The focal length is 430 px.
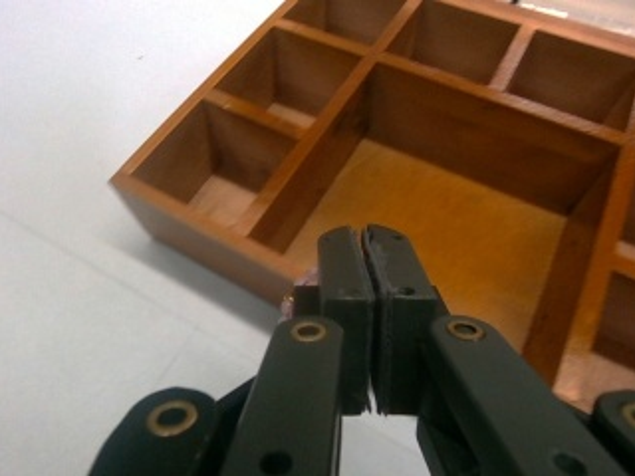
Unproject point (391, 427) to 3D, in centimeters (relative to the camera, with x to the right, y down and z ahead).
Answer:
(3.2, 8.1, 18.3)

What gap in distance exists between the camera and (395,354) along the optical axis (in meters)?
0.08

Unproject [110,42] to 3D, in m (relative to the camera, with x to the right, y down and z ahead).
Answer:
(-0.151, -0.143, 0.314)

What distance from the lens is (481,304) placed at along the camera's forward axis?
204mm

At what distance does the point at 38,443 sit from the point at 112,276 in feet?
0.26

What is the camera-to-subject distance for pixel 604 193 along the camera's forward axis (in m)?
0.18

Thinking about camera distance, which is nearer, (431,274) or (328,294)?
(328,294)

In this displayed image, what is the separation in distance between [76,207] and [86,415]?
11.5 cm

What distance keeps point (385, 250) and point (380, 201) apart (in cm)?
14.3

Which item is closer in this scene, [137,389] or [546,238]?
[137,389]

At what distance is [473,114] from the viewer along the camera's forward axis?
0.21 meters

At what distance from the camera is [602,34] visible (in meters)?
0.23

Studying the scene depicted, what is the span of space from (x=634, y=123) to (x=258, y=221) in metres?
0.17

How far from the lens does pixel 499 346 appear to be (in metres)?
0.07

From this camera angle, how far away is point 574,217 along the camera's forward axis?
0.702ft

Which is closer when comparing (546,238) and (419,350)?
(419,350)

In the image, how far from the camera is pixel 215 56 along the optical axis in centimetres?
30.3

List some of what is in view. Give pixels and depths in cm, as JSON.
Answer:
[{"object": "wooden box", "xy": [199, 225], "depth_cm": 17.5}]
